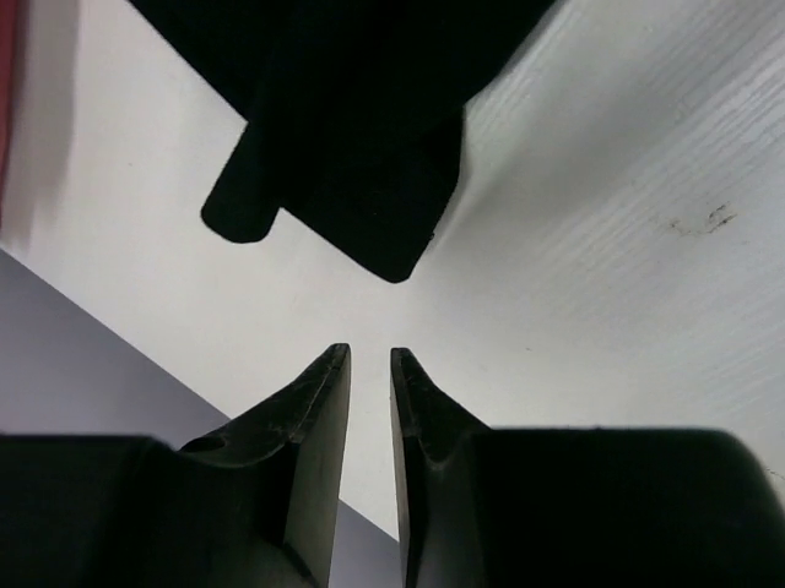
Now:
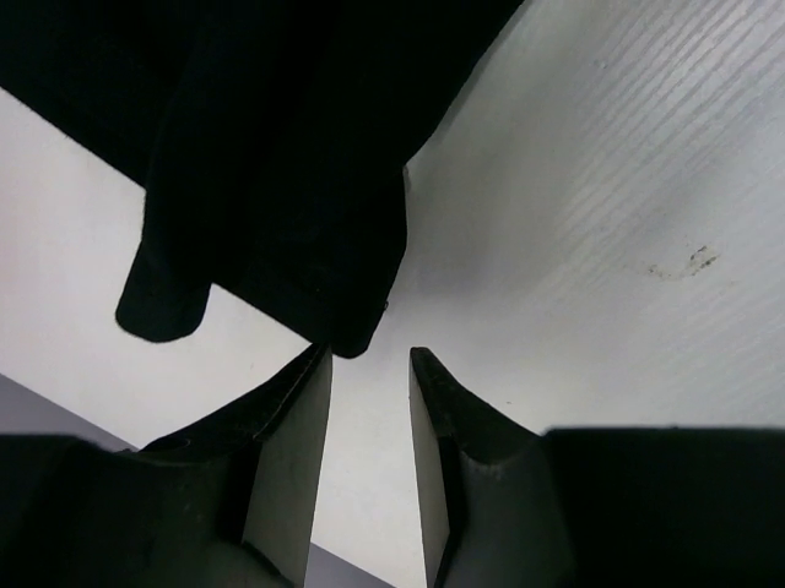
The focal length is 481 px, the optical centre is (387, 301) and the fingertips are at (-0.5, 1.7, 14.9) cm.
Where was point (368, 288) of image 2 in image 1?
[419, 216]
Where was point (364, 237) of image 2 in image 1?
[424, 168]
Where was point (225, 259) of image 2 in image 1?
[302, 175]
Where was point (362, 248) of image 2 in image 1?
[421, 177]
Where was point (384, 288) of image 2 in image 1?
[432, 219]
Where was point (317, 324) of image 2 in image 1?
[367, 248]
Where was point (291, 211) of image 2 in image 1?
[365, 137]
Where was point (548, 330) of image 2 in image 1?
[572, 277]
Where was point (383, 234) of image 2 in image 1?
[438, 169]
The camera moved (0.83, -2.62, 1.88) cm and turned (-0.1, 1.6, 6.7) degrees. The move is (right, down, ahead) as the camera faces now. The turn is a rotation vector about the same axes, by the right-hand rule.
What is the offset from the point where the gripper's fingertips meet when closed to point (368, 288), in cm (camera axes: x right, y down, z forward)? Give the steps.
Match in image 1: (419, 216)
Lens distortion: small
With the camera's turn undone = (419, 216) rotated by (0.1, -1.6, -6.7) degrees = (395, 213)
Parallax in y = 213 - 288 = -75 px
Pixels from centre = 213 - 301 = -88 px
Depth = (focal length · move down - pixels from centre · move ahead) / parallax = (481 · (-2.62) - (-88) · 1.88) / (-75) = (-1260.22 - (-165.44)) / (-75) = -1094.78 / (-75) = 14.6 cm
Right of the camera = (x - centre x) · depth / focal length = (368 - 387) · 14.6 / 481 = -0.6 cm
Down from the camera = (y - centre y) · depth / focal length = (288 - 301) · 14.6 / 481 = -0.4 cm
From the fingertips = (right, down, depth) - fingertips = (-0.6, -0.4, 14.6) - (-0.5, 1.7, 14.9) = (-0.1, -2.1, -0.3) cm
If I closed now, would that point be between the fingertips? maybe
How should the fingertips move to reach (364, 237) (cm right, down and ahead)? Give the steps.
Match in image 1: (424, 168)
Lens distortion: small
With the camera's turn undone = (424, 168) rotated by (0.1, -1.6, -6.7) degrees = (395, 165)
Parallax in y = 165 - 237 = -72 px
Pixels from centre = 165 - 301 = -136 px
Depth = (focal length · move down - pixels from centre · move ahead) / parallax = (481 · (-2.62) - (-136) · 1.88) / (-72) = (-1260.22 - (-255.68)) / (-72) = -1004.54 / (-72) = 14.0 cm
Right of the camera = (x - centre x) · depth / focal length = (364 - 387) · 14.0 / 481 = -0.7 cm
Down from the camera = (y - centre y) · depth / focal length = (237 - 301) · 14.0 / 481 = -1.9 cm
From the fingertips = (right, down, depth) - fingertips = (-0.7, -1.9, 14.0) - (-0.5, 1.7, 14.9) = (-0.2, -3.6, -0.9) cm
If I closed now, would that point be between the fingertips? no
